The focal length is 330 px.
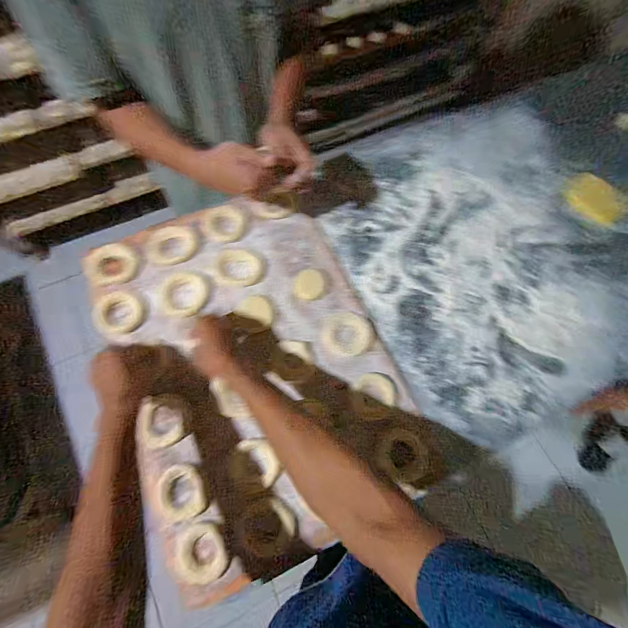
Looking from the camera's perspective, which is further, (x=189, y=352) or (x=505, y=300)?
(x=505, y=300)

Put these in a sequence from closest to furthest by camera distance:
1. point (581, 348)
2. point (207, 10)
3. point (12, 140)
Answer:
point (207, 10)
point (581, 348)
point (12, 140)

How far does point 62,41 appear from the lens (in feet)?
1.477

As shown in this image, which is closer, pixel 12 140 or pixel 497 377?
pixel 497 377

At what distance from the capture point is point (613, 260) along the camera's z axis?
0.612 metres

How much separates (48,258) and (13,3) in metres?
1.235

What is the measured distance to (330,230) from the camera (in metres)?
0.630

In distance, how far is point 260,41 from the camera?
534 mm

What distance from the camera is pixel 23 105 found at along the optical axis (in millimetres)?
1047

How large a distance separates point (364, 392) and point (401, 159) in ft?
1.644

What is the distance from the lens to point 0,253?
4.051 feet

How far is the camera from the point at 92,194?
136.0 centimetres

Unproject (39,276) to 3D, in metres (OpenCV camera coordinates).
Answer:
(-1.187, -0.161, 1.409)

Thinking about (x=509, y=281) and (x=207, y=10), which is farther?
(x=509, y=281)

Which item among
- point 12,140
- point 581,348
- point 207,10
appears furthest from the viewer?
point 12,140

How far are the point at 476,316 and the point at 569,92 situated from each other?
1.658 ft

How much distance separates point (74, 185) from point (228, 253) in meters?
1.147

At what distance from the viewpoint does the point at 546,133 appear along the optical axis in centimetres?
68.7

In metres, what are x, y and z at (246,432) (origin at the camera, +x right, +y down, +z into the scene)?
(-0.104, 0.182, 0.502)

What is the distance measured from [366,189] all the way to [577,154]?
1.418ft

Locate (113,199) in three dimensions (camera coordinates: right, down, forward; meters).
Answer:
(-0.871, -0.497, 1.415)

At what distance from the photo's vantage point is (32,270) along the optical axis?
54.13 inches

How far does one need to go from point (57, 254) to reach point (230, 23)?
4.380ft
